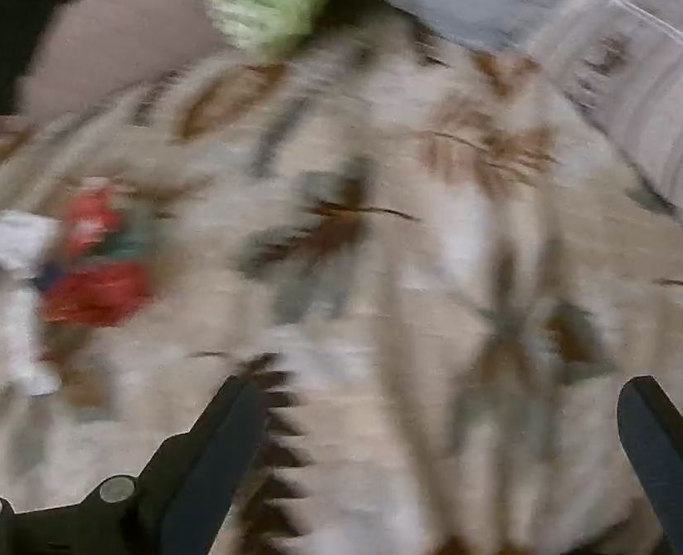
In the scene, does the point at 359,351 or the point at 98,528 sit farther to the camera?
the point at 359,351

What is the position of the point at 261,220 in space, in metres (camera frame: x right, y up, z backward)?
(-0.066, 0.045, -0.413)

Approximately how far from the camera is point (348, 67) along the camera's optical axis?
0.544 m

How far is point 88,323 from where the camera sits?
367mm

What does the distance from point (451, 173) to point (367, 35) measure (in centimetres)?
29.2

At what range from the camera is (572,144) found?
0.426 metres

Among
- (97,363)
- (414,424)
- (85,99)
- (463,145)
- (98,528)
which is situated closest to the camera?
(98,528)

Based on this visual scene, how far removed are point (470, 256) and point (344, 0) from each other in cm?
49.5

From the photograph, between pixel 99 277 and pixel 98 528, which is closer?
pixel 98 528

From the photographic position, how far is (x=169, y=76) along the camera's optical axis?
0.614 meters

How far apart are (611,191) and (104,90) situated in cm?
62.6

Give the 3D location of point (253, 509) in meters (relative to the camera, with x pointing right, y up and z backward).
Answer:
(-0.053, -0.128, -0.262)

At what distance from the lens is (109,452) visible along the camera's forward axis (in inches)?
11.67

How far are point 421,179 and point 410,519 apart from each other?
0.901 ft

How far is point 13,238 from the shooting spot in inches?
14.59

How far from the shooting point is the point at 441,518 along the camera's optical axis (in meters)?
0.247

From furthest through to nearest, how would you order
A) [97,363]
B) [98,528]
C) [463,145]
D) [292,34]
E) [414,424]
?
[292,34] → [463,145] → [97,363] → [414,424] → [98,528]

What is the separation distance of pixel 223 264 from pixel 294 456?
16.7cm

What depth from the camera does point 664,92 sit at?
0.344 metres

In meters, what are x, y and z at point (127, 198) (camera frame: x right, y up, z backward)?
(-0.209, 0.071, -0.459)

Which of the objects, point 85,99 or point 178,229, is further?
point 85,99

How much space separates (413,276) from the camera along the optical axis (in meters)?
0.350

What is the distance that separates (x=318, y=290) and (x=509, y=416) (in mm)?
156
